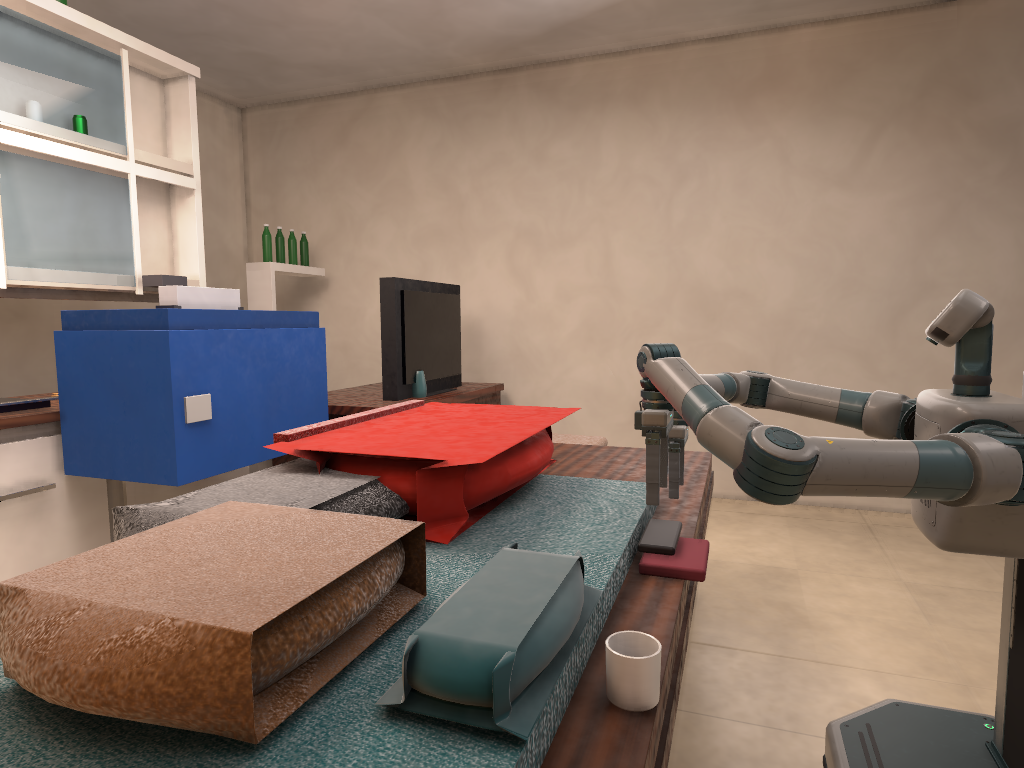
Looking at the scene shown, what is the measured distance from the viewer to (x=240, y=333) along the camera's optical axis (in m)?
2.64

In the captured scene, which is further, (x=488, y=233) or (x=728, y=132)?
(x=488, y=233)

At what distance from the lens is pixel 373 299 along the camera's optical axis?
5.15m

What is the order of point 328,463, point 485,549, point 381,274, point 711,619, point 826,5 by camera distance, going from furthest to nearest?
point 381,274 → point 826,5 → point 711,619 → point 328,463 → point 485,549

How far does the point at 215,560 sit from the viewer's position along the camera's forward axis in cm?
97.4

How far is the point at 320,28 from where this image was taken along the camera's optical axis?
12.968 ft

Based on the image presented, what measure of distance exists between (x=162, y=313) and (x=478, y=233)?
2.80 metres

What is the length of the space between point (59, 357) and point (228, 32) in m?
2.58

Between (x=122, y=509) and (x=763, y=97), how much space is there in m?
4.20

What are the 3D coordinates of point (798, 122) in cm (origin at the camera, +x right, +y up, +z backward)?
(180.4, 164.7, -399.4)

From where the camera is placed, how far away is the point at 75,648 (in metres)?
0.77

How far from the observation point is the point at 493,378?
485.7cm

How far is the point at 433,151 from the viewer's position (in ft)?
15.90

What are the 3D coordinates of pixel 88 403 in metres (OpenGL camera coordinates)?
(-1.654, -0.076, -2.478)

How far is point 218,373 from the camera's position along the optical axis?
253.0cm

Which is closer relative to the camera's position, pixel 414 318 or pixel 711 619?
pixel 711 619

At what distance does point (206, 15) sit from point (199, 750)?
4.25m

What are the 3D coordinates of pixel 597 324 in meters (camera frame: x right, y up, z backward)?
(0.613, 0.426, -4.546)

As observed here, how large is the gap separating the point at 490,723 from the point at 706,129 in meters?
4.20

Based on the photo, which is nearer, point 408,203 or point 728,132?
point 728,132

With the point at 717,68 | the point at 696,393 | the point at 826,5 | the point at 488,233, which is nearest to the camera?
the point at 696,393

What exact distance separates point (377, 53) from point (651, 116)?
1.91 metres

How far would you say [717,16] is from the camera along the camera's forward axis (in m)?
3.84
